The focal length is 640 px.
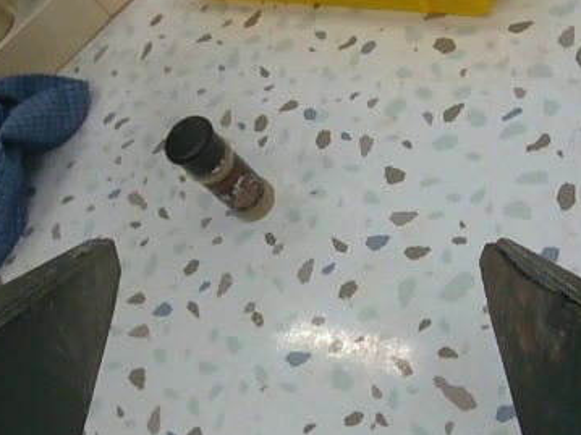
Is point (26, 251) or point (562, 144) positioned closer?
point (562, 144)

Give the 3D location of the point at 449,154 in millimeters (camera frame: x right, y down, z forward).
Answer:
(121, -48, 483)

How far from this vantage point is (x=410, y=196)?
1.583 feet

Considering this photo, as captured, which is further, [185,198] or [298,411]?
[185,198]

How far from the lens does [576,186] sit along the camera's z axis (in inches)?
16.87

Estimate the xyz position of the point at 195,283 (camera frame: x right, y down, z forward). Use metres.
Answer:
(-0.079, 0.054, 0.535)

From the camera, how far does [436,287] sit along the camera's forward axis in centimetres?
44.3

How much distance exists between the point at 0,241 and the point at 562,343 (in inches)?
24.63

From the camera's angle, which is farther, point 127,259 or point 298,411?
point 127,259

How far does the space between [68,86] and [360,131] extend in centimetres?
34.6

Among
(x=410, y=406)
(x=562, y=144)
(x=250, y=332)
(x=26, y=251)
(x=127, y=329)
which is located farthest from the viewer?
(x=26, y=251)

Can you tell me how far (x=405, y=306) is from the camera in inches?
17.59

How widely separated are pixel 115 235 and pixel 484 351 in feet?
1.16

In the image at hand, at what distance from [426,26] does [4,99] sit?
0.47 m

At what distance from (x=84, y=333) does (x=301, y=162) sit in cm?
42.0

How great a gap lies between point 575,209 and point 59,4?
0.59 m

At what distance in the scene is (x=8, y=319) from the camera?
0.10m

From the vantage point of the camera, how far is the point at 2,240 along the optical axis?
2.086ft

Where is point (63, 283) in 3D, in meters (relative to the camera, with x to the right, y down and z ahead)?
(-0.042, 0.012, 0.121)

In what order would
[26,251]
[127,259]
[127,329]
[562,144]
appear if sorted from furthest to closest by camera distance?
[26,251] > [127,259] > [127,329] > [562,144]

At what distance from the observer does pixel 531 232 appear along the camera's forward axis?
42.9cm

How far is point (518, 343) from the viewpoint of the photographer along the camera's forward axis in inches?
4.95

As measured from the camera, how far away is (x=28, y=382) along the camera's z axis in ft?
0.35
